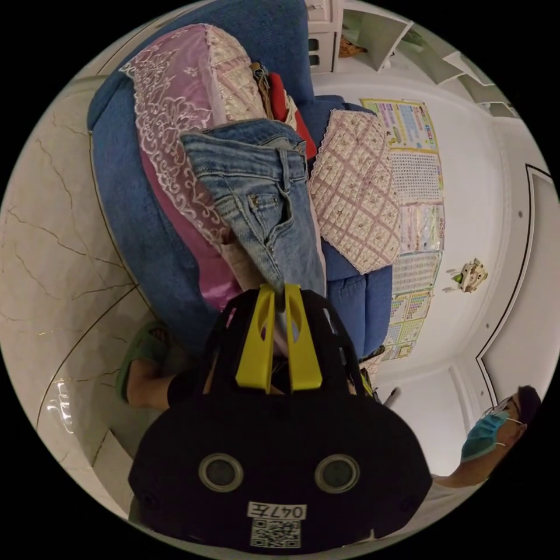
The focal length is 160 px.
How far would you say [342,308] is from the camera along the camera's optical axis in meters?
1.22

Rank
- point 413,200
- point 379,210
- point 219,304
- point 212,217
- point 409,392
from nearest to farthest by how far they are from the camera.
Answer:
point 212,217, point 219,304, point 379,210, point 413,200, point 409,392

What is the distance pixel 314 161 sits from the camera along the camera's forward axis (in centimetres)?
70.5

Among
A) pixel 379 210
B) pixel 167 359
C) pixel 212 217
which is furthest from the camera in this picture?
pixel 379 210

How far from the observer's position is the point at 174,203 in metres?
0.19

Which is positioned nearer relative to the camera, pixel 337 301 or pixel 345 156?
pixel 345 156

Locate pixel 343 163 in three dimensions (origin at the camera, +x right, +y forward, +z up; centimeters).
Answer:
(33.4, 72.5, 66.8)

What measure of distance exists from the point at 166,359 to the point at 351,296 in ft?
3.97

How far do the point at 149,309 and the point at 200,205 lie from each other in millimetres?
654

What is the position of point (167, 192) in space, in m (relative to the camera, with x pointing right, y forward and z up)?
(-0.170, 0.185, 0.137)

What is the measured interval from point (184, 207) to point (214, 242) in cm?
7.3

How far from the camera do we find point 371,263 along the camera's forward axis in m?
1.06

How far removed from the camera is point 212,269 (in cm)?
26.6

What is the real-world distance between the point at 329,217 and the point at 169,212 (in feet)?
2.73

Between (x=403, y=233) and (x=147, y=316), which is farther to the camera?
(x=403, y=233)

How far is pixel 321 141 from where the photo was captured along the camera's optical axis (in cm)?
65.1

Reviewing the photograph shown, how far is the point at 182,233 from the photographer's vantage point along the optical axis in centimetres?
24.9

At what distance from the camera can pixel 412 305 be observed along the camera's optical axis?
1765 mm

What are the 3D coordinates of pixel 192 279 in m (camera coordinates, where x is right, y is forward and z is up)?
(-0.202, 0.339, 0.014)

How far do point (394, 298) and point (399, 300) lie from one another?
0.09m

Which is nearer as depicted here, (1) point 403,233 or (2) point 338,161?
(2) point 338,161

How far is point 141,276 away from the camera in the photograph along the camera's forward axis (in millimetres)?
413

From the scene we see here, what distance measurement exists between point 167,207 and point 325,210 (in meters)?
0.82
